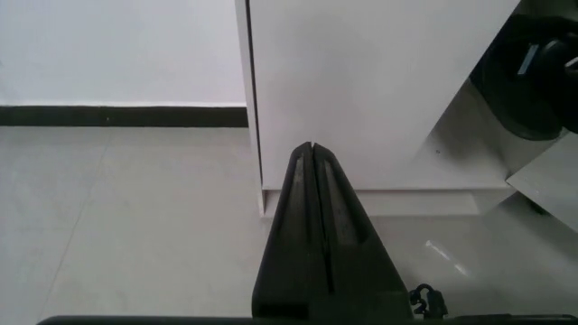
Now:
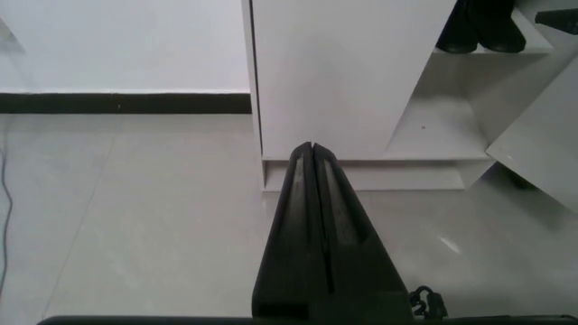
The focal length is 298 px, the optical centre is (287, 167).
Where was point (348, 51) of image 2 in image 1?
[360, 84]
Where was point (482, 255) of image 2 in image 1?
[498, 290]
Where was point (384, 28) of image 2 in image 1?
[404, 60]
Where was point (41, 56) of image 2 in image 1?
[20, 67]
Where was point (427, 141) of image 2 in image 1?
[442, 168]
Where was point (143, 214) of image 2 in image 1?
[132, 241]
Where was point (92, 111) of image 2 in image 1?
[79, 124]
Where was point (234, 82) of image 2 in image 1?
[231, 95]
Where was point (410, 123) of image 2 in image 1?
[423, 147]
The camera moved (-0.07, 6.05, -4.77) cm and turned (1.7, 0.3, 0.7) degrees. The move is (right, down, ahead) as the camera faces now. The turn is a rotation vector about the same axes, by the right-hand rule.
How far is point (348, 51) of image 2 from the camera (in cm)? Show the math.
Same point in image 1: (360, 84)
Lens distortion: small
Corrected for the turn = (360, 84) rotated by (-1.7, -0.3, -0.7) degrees = (357, 93)
Disparity in y = 93 - 51 = 42 px
Pixels from centre = 93 - 167 = -74 px
Depth = (focal length * move down - pixels from centre * move ahead) / disparity = (298 * 6.05 - (-74) * (-4.77)) / 42 = (1802.9 - 352.98) / 42 = 1449.92 / 42 = 34.5 cm
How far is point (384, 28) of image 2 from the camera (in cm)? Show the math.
Same point in image 1: (404, 60)
Lens distortion: small
Corrected for the turn = (404, 60) rotated by (-1.7, -0.3, -0.7) degrees = (400, 69)
Disparity in y = 69 - 28 = 41 px
Pixels from centre = 69 - 167 = -98 px
Depth = (focal length * move down - pixels from centre * move ahead) / disparity = (298 * 6.05 - (-98) * (-4.77)) / 41 = (1802.9 - 467.46) / 41 = 1335.44 / 41 = 32.6 cm
